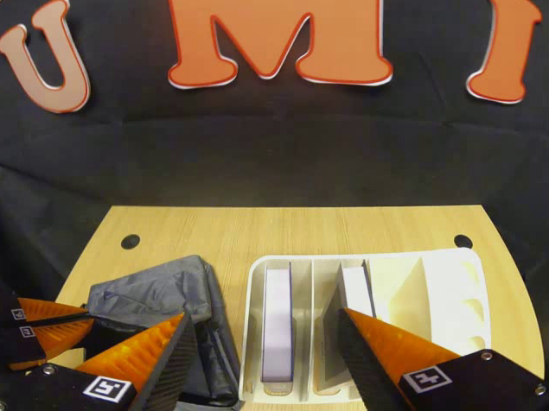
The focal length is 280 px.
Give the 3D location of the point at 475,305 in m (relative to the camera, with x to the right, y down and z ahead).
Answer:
(0.297, 0.163, 0.300)

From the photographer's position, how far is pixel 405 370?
8.1 centimetres

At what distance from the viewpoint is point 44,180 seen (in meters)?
0.63

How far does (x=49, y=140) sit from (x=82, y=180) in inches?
6.68

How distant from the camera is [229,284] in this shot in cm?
54.3

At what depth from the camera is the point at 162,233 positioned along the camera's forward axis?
667 millimetres

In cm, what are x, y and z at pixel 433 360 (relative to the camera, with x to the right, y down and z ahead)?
(6.7, 7.2, 8.4)

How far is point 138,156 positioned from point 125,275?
0.32 m

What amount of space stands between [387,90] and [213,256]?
1.720ft

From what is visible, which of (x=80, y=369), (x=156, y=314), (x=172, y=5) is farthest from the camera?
(x=156, y=314)

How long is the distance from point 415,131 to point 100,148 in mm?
691

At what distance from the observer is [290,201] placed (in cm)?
68.4

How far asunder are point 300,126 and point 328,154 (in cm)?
9.5

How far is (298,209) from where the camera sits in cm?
70.6

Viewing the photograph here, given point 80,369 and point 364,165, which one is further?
point 364,165

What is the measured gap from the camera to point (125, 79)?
0.41m

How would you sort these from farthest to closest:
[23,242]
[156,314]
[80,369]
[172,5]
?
[23,242]
[156,314]
[172,5]
[80,369]

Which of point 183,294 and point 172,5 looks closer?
point 172,5

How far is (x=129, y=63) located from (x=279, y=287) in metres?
0.48

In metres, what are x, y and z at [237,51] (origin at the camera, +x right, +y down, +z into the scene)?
(-0.054, -0.276, 0.373)

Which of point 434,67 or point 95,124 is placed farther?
point 95,124

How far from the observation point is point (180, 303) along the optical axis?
0.47m

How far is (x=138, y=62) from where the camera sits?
1.260 ft
